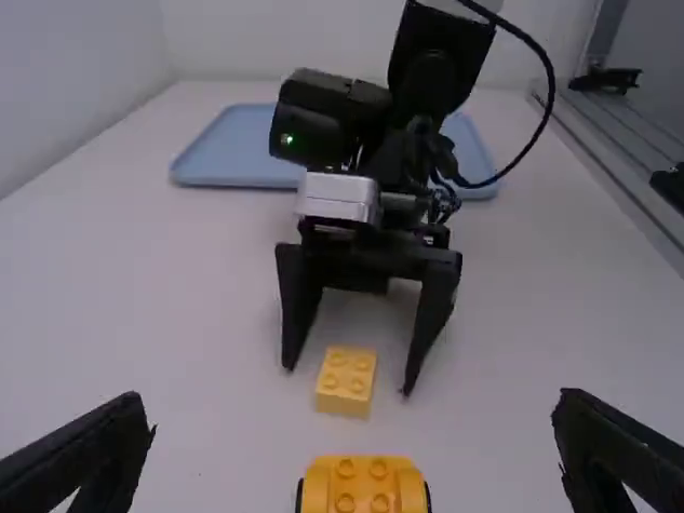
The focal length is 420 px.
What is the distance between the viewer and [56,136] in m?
0.56

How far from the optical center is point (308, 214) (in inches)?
8.61

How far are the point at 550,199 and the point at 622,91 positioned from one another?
1.270 ft

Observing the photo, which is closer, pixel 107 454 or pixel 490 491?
pixel 107 454

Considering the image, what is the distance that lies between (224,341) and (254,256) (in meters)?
0.10

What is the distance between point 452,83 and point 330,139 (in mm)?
92

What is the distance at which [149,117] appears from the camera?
0.68 meters

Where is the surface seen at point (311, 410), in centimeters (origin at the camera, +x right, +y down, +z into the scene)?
(-1.8, 9.4, 25.5)

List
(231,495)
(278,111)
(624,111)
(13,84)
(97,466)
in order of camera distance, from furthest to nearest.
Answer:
(624,111), (13,84), (278,111), (231,495), (97,466)

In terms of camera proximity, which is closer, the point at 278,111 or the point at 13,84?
the point at 278,111

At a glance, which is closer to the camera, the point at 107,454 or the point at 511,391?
the point at 107,454

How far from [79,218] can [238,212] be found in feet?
0.52

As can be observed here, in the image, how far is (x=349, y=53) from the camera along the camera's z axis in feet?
2.64

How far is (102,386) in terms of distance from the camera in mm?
269

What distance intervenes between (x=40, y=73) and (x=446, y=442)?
24.44 inches

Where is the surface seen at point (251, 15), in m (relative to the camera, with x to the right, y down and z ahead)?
(-0.167, -0.445, 0.781)

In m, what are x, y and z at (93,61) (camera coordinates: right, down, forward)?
(-0.361, -0.285, 0.618)

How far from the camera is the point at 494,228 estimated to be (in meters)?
0.42

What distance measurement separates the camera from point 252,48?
2.671ft

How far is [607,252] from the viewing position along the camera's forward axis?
15.46 inches

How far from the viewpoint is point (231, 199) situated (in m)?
0.46

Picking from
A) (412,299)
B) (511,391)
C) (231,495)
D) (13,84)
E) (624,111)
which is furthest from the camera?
(624,111)

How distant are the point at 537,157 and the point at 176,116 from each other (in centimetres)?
55.1
